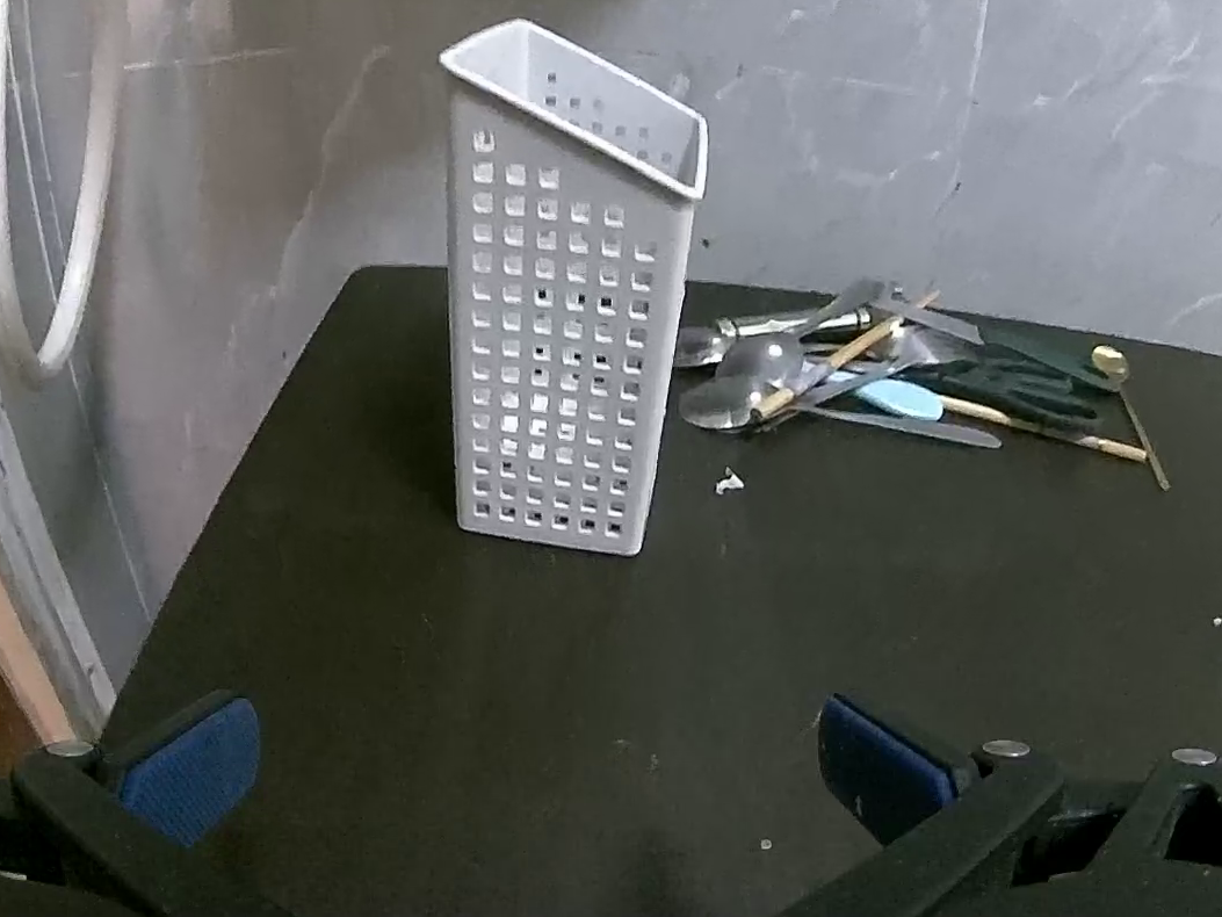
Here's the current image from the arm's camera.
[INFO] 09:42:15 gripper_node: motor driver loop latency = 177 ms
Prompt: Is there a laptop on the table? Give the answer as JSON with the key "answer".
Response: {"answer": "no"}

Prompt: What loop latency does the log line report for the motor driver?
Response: The log line reports a loop latency of 177 ms.

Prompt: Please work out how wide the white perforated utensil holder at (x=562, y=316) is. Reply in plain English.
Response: It's about 7 cm across.

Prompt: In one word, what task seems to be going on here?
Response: Tidying

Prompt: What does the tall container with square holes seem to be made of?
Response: It seems to be made of plastic.

